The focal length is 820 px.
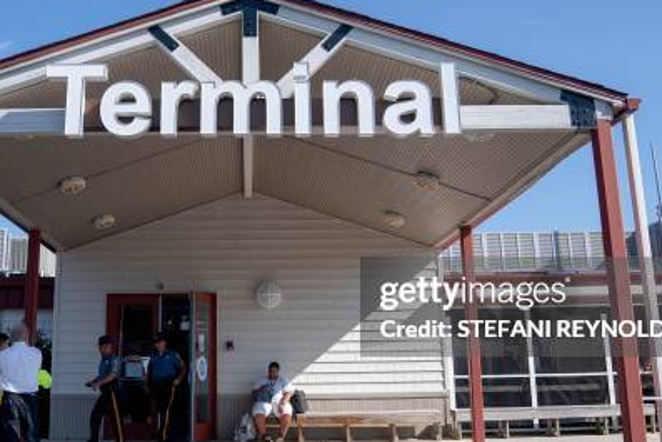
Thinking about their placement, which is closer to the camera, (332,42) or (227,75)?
(332,42)

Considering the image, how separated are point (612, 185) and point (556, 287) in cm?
752

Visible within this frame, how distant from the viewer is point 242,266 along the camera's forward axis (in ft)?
44.0

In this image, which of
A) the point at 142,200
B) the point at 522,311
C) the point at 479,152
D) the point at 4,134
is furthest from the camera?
the point at 522,311

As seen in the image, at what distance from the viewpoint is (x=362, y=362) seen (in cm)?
1346

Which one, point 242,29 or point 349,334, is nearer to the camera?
point 242,29

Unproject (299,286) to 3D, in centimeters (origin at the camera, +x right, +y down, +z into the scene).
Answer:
(-52, 106, 1345)

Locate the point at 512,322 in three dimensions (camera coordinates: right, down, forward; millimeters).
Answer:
(3268, 1830, 15215)

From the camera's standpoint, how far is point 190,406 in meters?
12.6

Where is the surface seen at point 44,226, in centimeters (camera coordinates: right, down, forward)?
(-420, 8, 1177)

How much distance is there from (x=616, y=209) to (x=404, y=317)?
254 inches

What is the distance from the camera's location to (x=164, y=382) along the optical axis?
12168 mm

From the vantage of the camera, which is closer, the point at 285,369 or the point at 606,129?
the point at 606,129

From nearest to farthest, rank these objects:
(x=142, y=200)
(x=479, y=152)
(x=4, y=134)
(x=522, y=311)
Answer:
(x=4, y=134)
(x=479, y=152)
(x=142, y=200)
(x=522, y=311)

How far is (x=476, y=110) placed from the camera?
25.5ft

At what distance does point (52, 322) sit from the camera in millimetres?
13860

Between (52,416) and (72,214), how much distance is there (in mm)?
3544

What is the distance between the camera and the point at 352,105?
25.5 feet

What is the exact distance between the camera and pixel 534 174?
965 centimetres

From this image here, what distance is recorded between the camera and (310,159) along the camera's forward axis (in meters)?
10.9

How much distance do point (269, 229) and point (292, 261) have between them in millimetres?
650

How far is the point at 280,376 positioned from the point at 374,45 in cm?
674

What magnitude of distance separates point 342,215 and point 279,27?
559 centimetres
